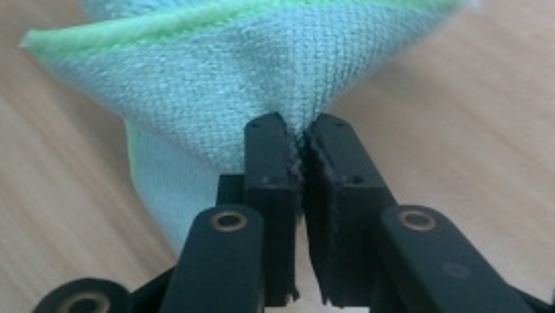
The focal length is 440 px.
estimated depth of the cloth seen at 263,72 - 4.7 inches
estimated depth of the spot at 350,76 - 5.2 inches
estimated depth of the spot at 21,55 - 10.2 inches
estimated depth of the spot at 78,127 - 9.1 inches
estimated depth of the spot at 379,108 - 8.9 inches
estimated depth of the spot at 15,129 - 9.1 inches
